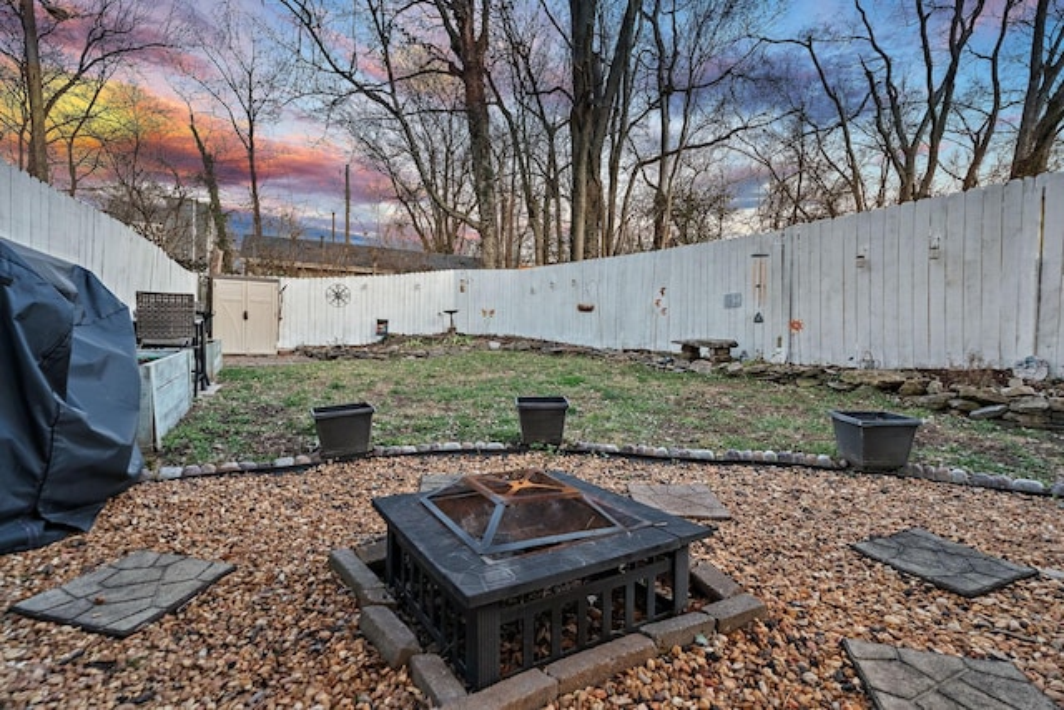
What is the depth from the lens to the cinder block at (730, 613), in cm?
160.9
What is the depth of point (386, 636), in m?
1.472
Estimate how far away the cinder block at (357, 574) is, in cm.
177.1
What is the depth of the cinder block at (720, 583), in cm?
176.8
